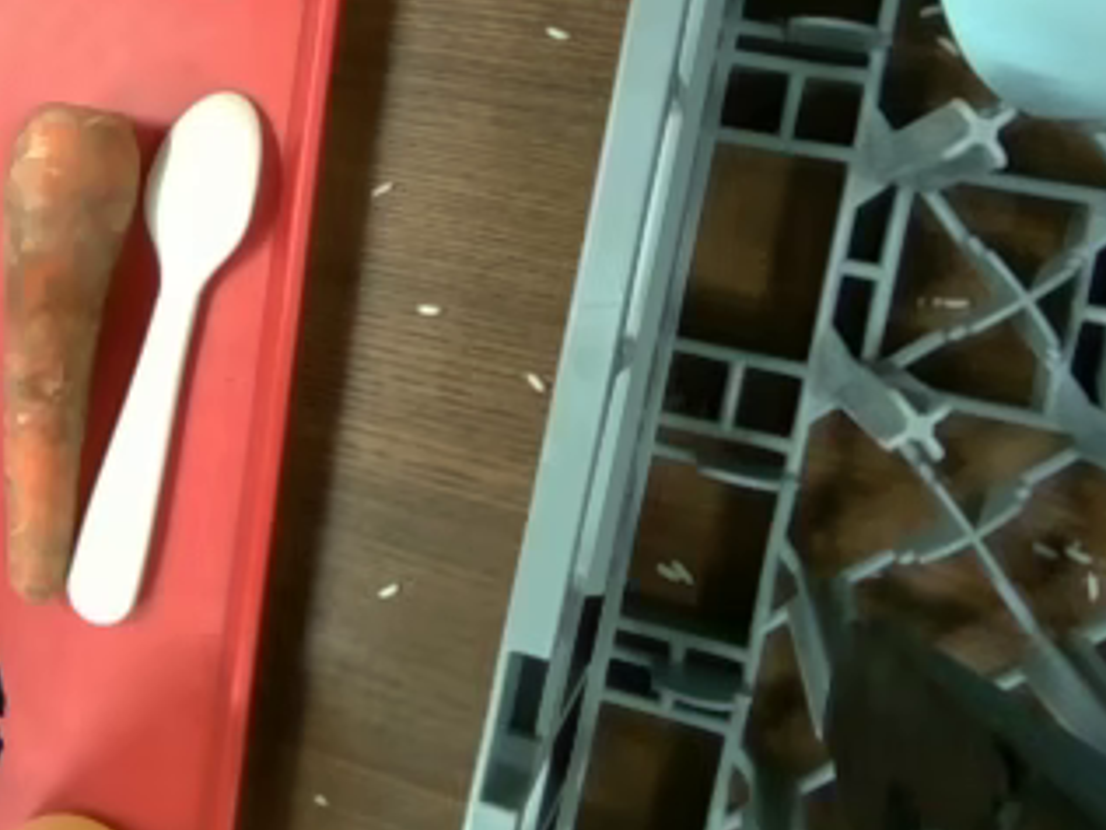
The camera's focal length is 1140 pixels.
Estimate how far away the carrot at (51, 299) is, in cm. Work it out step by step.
Actual span ≈ 12.7 cm
Edge pixels: (7, 538), (86, 111)
Apparent span = √((86 − 7)² + (538 − 111)²) = 434 px
Depth = focal length × actual span / apparent span = 1140 × 12.7 / 434 = 33.4 cm
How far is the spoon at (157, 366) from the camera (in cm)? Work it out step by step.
Actual span ≈ 15.7 cm
Edge pixels: (94, 621), (225, 94)
Apparent span = √((225 − 94)² + (621 − 94)²) = 543 px
Depth = focal length × actual span / apparent span = 1140 × 15.7 / 543 = 33.0 cm
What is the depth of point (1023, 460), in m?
0.263
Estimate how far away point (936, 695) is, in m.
0.077
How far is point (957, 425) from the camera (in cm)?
26.8
